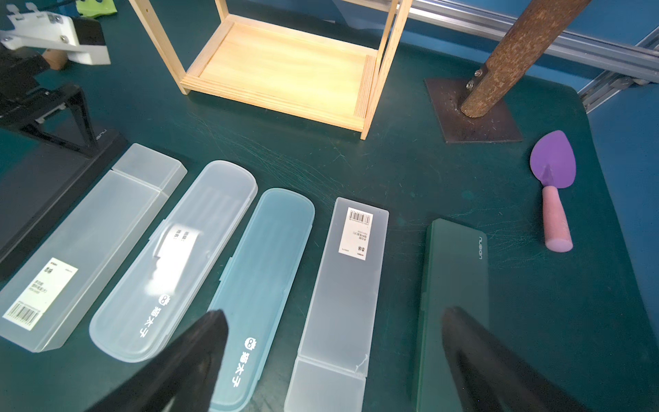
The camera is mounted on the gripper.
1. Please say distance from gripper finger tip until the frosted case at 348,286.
roughly 17.8 centimeters
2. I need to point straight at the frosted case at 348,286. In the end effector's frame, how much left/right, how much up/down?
right 2.1 centimeters, down 11.8 centimeters
